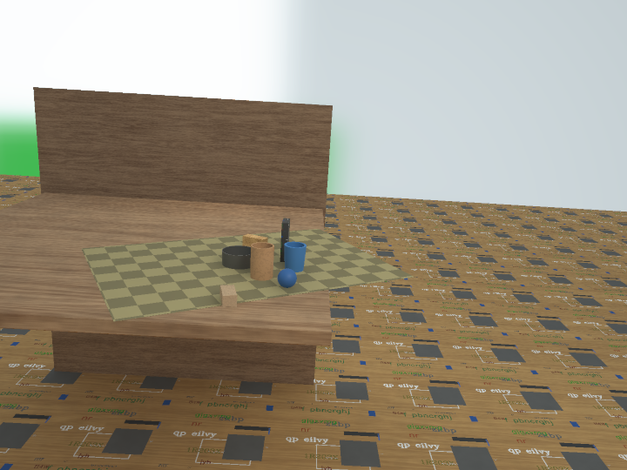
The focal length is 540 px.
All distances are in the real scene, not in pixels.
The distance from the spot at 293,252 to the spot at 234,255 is 5 in.
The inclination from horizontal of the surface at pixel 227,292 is 2 degrees.
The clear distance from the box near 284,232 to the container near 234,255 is 2 in.
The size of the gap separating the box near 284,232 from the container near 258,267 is 3 in.
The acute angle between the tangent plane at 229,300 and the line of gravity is 0 degrees.
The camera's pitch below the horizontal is 15 degrees.
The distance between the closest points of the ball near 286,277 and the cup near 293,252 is 3 in.
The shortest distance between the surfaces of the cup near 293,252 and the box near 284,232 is 1 in.
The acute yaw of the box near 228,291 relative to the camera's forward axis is 15 degrees.
